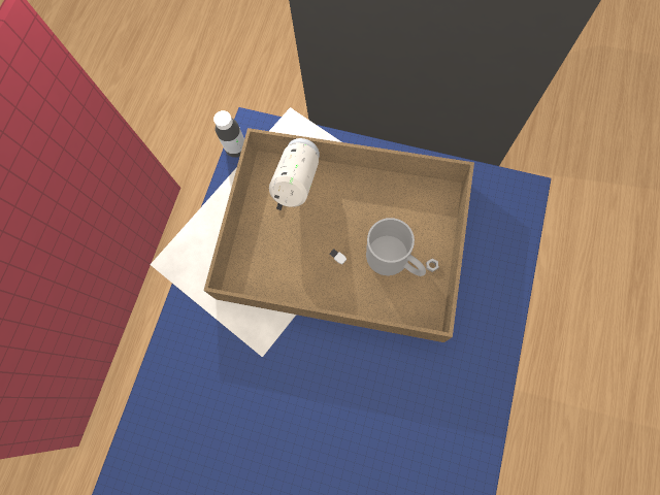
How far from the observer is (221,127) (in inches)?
34.16

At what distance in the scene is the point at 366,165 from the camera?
3.047ft

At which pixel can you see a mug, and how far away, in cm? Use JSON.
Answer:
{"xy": [392, 246], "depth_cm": 88.6}

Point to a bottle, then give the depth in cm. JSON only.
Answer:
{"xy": [229, 133], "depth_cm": 88.5}

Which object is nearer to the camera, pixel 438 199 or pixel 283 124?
pixel 438 199

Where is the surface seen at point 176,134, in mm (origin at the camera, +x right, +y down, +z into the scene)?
(-518, -382, 1696)

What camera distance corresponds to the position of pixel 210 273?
2.680 feet

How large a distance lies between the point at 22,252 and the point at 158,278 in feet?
1.820

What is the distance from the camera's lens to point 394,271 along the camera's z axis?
85.3cm

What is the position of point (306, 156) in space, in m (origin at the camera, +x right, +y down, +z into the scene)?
(-0.039, -0.154, 0.846)

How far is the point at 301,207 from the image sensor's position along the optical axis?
92.0 centimetres

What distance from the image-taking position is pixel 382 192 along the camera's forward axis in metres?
0.922

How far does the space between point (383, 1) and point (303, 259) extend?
23.90 inches

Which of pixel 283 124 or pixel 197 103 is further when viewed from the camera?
pixel 197 103

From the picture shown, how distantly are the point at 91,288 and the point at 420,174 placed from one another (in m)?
0.888

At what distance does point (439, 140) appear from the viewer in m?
1.550

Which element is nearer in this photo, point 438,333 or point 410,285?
point 438,333

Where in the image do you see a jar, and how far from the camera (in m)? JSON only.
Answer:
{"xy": [295, 173], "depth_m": 0.807}

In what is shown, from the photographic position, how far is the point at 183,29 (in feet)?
5.977

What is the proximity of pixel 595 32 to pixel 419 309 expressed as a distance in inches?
56.79
